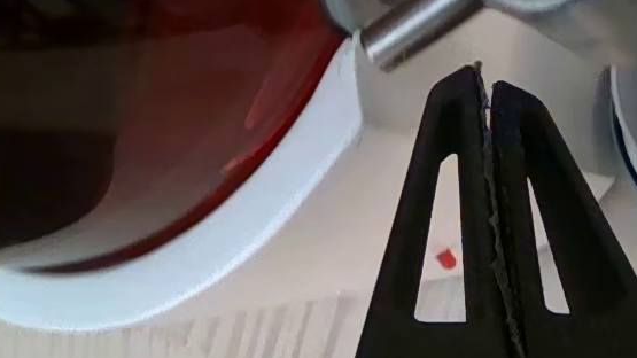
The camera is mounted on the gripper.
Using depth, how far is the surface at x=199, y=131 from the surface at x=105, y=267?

approximately 0.05 meters

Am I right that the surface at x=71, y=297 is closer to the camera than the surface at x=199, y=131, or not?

no

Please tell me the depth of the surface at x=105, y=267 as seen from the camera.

approximately 0.17 meters

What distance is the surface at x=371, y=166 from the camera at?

approximately 0.15 meters

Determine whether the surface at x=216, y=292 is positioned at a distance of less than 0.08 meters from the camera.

no

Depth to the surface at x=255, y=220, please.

approximately 0.15 meters

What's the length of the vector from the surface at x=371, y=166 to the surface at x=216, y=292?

approximately 0.04 meters

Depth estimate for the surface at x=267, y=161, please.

approximately 0.15 meters

